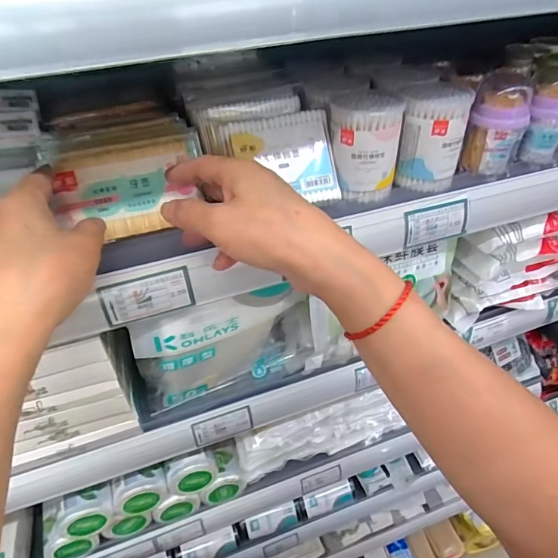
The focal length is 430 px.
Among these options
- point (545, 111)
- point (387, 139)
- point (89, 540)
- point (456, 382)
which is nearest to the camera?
point (456, 382)

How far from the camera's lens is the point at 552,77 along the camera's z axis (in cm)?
41.9

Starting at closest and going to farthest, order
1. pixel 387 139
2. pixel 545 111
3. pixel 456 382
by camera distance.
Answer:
pixel 456 382 → pixel 387 139 → pixel 545 111

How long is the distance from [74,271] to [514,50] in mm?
499

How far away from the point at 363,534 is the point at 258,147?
0.955 meters

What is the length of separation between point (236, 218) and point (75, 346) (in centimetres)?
18.4

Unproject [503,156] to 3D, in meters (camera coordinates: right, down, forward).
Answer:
(0.201, -0.109, 0.390)

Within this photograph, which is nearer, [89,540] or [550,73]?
[550,73]

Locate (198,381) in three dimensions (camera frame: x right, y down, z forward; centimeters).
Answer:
(-8.1, 10.4, 44.0)

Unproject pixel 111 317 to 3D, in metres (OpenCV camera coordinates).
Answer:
(-0.123, 0.029, 0.320)

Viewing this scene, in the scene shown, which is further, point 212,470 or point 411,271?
point 212,470

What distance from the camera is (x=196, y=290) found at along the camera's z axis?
33.4 centimetres

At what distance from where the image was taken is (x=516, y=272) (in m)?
0.501

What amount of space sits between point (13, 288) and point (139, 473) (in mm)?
395

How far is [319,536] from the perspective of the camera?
3.127 feet

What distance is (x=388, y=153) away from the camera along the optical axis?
0.349 meters

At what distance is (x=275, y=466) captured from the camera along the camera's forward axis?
60.6cm

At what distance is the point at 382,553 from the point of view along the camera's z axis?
3.668 feet

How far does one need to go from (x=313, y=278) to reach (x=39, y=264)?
5.34 inches

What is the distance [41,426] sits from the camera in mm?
382

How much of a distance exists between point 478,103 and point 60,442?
492mm

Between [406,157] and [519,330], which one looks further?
[519,330]

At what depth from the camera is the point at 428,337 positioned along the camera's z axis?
229 millimetres
